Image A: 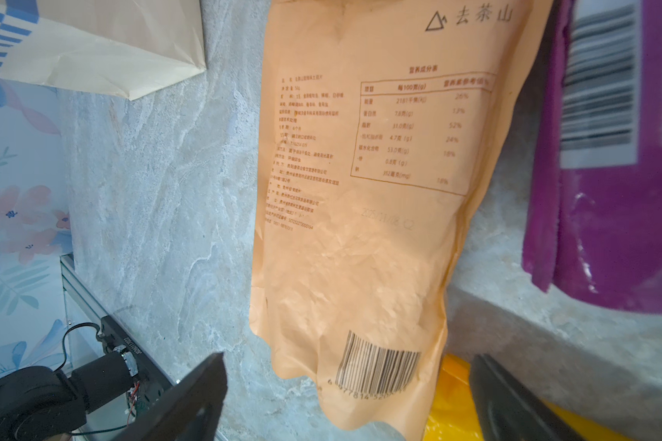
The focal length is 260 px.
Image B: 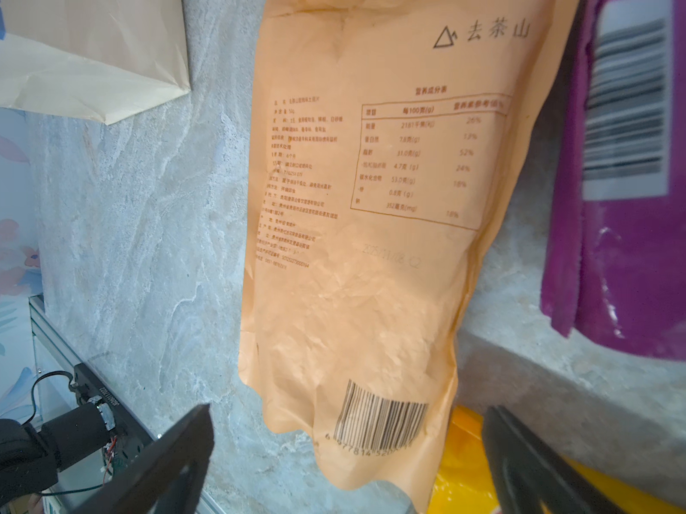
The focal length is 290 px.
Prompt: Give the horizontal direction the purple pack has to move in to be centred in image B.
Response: left

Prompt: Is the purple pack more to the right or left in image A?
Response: right

